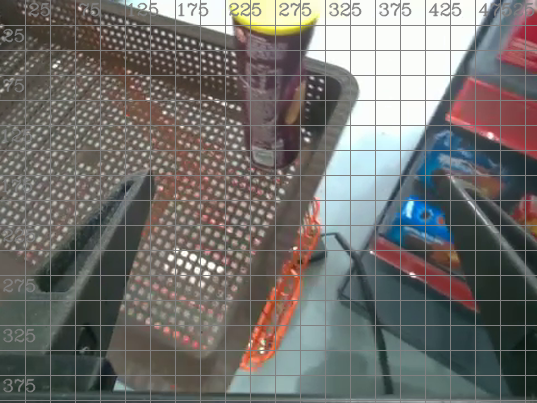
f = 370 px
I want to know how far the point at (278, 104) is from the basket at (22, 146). The distance is about 35.1cm.
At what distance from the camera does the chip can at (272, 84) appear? 25.8cm, roughly.
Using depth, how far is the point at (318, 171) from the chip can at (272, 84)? My estimate is 10.5cm.
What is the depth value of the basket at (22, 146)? About 44.8cm.
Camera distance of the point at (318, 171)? It's roughly 33.7cm from the lens.
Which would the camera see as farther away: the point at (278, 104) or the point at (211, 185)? The farther one is the point at (211, 185).
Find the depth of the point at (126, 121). It's roughly 46.0cm from the lens.
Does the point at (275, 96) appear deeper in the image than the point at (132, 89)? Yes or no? no
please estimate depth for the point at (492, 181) Roughly 60.1cm.
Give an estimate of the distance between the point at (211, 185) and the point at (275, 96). My estimate is 17.3cm.
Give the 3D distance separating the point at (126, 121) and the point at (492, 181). I'd say 56.4cm.
